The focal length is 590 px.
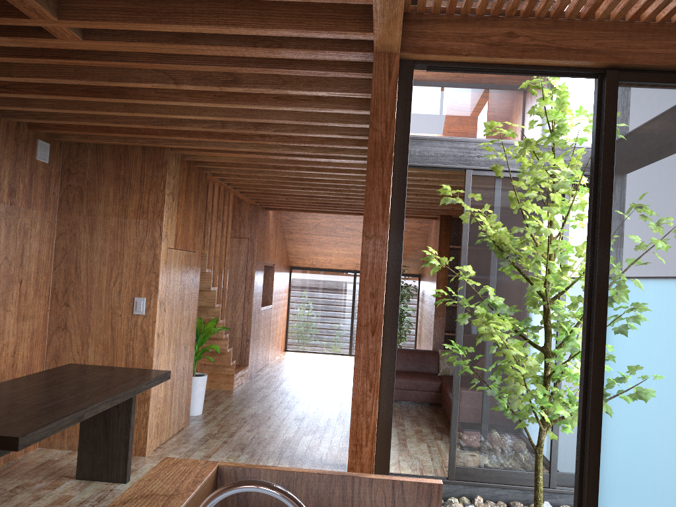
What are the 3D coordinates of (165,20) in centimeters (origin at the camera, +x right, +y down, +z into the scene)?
(-66, -86, 212)

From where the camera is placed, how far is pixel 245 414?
5787 millimetres

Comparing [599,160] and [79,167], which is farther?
[79,167]

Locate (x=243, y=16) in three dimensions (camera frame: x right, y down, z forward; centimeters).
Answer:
(-38, -87, 211)

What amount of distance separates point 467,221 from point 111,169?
272cm

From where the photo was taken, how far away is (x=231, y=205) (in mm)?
6490

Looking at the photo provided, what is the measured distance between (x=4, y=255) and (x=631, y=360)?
373 centimetres

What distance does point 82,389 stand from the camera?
322 cm

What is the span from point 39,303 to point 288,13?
3.23 m

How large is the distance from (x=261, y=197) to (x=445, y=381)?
3.04 meters

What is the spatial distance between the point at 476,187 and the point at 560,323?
1.39 meters

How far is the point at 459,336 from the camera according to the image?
427 cm

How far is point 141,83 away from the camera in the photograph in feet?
9.29

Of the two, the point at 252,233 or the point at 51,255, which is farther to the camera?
the point at 252,233

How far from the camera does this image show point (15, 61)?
2630 mm

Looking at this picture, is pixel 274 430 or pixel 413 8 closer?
pixel 413 8

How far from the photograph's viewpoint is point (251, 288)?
304 inches

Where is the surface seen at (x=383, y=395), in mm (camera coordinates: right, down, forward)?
(140, 534, 2260)

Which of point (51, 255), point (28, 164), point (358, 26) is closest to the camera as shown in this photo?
point (358, 26)

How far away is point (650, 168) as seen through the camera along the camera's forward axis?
2219 mm

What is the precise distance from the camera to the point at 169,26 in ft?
7.01

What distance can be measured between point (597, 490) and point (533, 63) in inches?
64.2

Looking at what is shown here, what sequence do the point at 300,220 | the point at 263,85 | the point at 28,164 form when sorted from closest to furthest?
the point at 263,85 → the point at 28,164 → the point at 300,220
